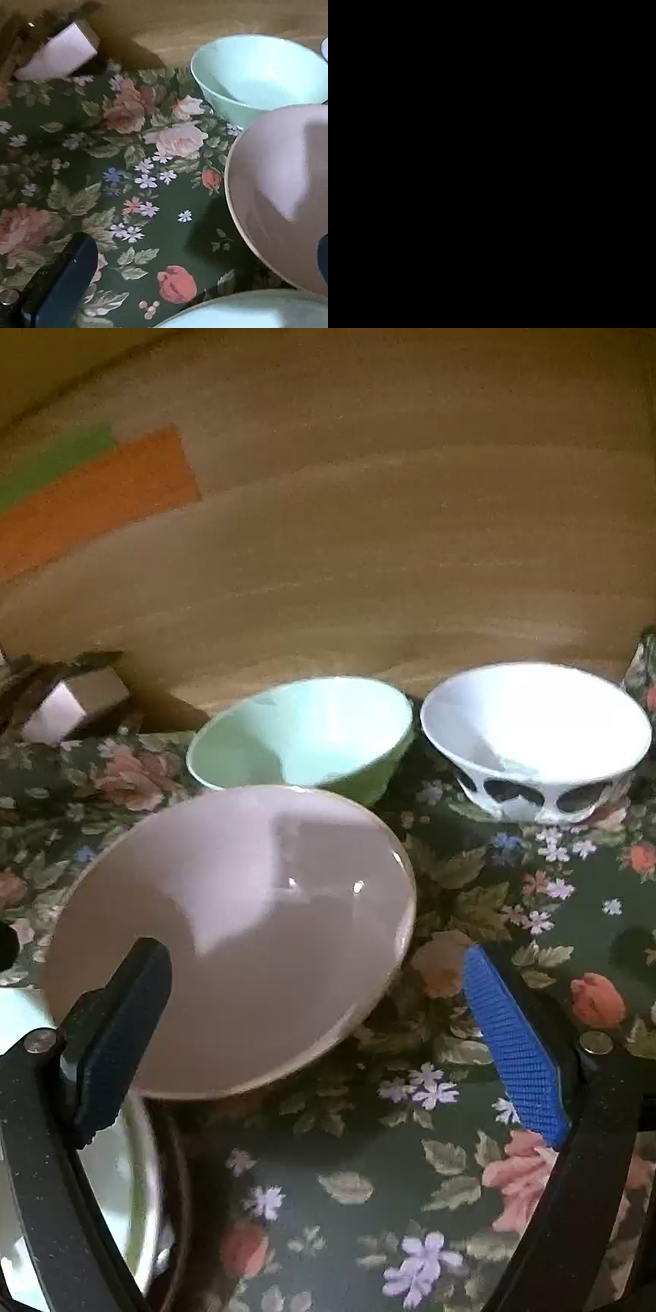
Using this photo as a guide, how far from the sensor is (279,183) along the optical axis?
20.8 centimetres

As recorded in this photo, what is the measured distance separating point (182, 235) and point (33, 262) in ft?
0.386

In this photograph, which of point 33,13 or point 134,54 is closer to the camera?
point 33,13

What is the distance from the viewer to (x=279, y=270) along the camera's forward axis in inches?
5.24

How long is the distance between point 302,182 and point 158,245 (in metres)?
0.120

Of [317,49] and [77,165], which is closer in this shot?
[77,165]

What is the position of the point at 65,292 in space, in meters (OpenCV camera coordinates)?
(-0.033, 0.041, 0.085)

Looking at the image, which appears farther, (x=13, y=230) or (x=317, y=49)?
(x=317, y=49)

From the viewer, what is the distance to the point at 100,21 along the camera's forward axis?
10.94 inches

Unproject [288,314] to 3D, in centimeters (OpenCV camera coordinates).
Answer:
(6.4, 8.3, 13.4)

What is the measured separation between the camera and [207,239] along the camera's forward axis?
202mm

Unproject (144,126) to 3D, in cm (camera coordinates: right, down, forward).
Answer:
(-1.9, -3.6, 28.2)

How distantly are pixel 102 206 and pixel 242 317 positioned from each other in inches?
5.31

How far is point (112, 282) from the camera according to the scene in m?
0.190

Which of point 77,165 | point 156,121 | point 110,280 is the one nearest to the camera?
point 110,280

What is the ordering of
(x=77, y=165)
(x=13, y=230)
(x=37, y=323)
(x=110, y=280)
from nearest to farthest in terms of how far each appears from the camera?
(x=37, y=323), (x=110, y=280), (x=13, y=230), (x=77, y=165)

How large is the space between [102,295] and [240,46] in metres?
0.287

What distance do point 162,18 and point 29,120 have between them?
17.4cm

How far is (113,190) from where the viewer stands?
0.770 ft

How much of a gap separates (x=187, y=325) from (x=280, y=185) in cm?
12.5

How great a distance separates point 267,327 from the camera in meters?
0.137

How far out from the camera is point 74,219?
22.2cm

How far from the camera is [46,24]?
218 millimetres
